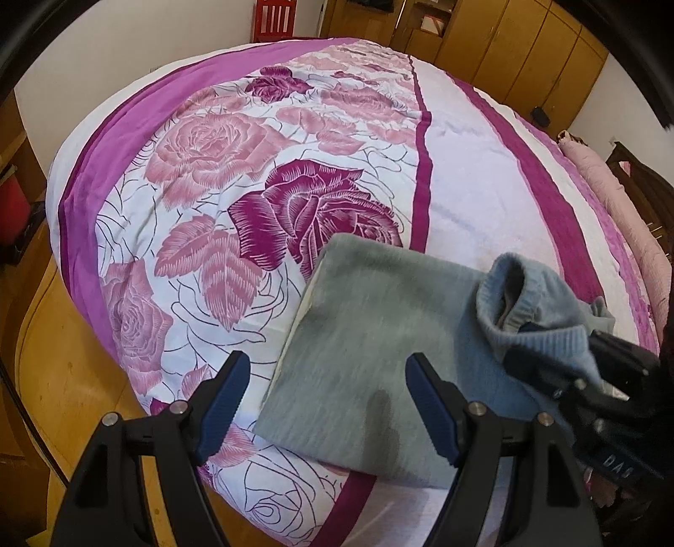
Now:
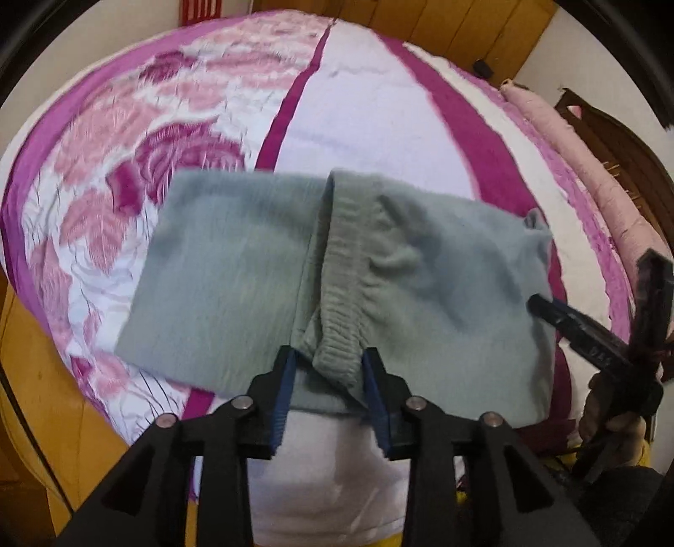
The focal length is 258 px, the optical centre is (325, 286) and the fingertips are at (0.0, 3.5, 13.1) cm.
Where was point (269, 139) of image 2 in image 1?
[416, 211]
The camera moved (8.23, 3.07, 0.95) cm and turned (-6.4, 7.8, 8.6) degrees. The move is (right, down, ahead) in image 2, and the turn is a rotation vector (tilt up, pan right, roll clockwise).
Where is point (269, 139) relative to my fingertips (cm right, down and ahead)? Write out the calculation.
Same point in image 1: (416, 211)
Lens distortion: too large to triangulate
Depth by eye ≈ 18.4 cm
Right of the camera ≈ -4.6 cm
Down from the camera ≈ -12.2 cm
From the fingertips = (right, down, depth) - fingertips = (-4.6, -12.2, 18.4) - (0.0, 3.5, 13.1) = (-4.6, -15.7, 5.3) cm
Is that point where the fingertips would close? no
